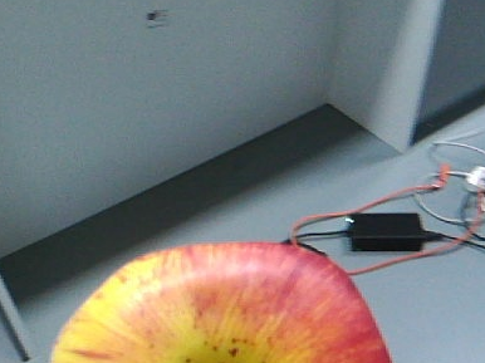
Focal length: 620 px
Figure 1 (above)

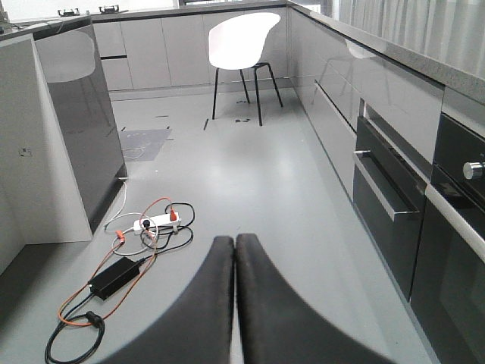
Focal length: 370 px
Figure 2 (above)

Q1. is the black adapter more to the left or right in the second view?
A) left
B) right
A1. A) left

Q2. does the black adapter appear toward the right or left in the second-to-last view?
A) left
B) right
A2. B) right

